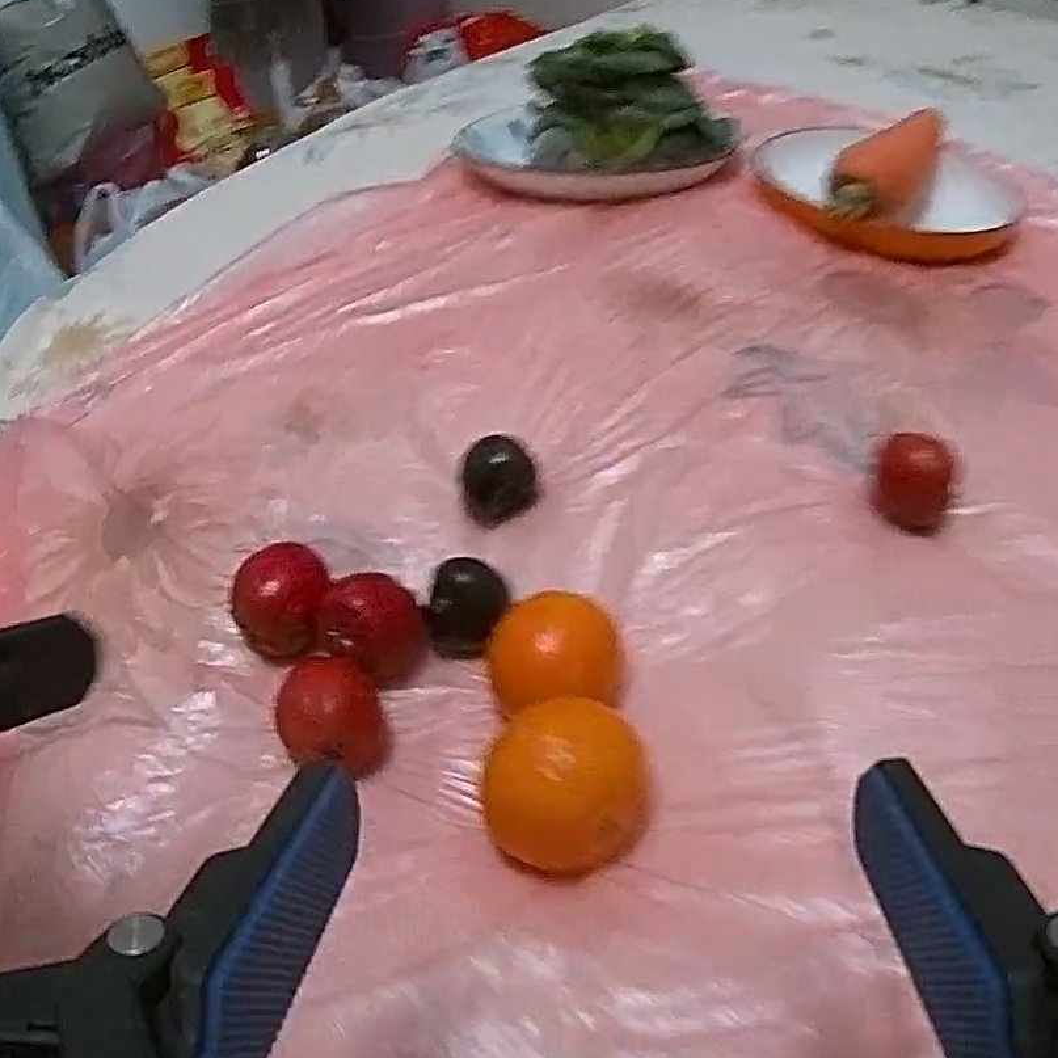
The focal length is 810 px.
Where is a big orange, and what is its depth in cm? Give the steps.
Position in the image: (565, 785)
Opposite edges: (564, 699), (564, 875)
Apparent size = 875 − 699 = 176 px
Real size ≈ 4.3 cm
Depth = focal length × real size ÷ apparent size = 810 × 4.3 ÷ 176 = 19.8 cm
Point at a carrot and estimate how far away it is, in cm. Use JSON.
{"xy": [879, 176], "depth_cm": 39.3}
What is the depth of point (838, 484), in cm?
27.9
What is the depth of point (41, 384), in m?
0.35
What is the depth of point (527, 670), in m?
0.22
